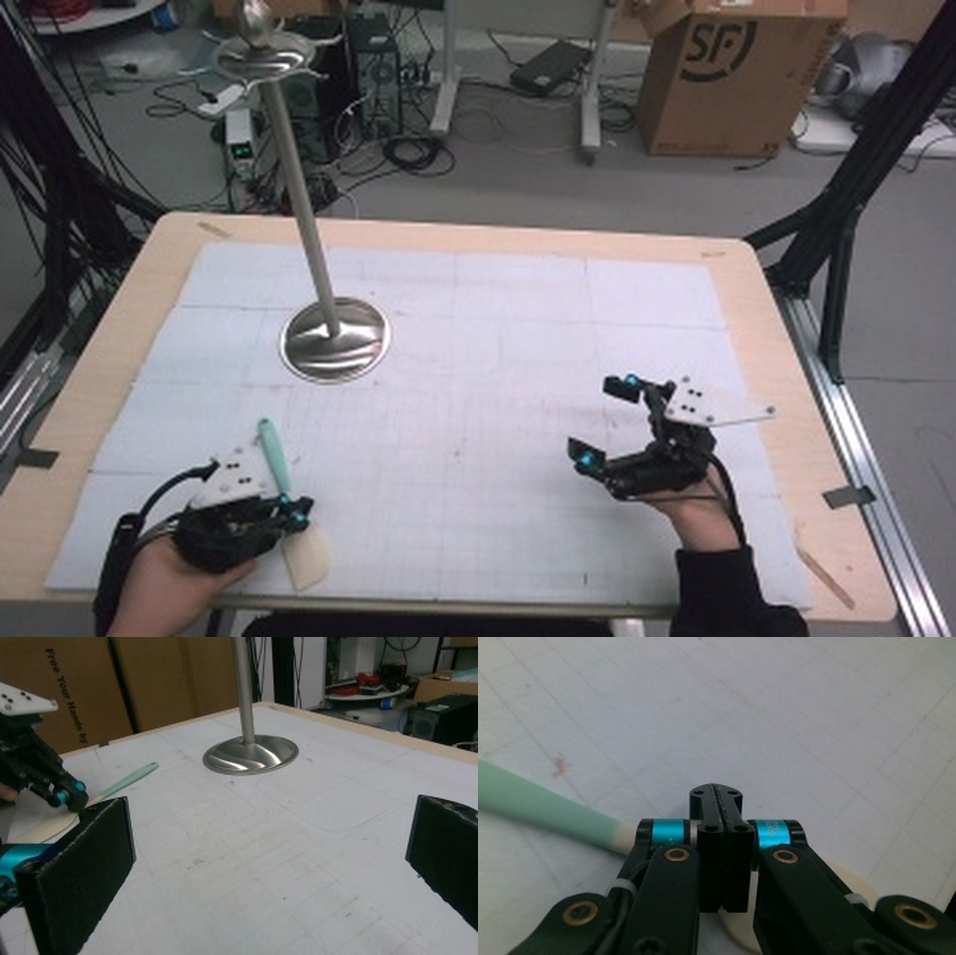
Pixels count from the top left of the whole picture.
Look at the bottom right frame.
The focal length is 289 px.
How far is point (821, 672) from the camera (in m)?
0.176
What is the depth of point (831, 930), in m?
0.048
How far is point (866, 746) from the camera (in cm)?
15.1
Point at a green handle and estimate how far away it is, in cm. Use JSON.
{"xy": [503, 792], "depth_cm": 11.2}
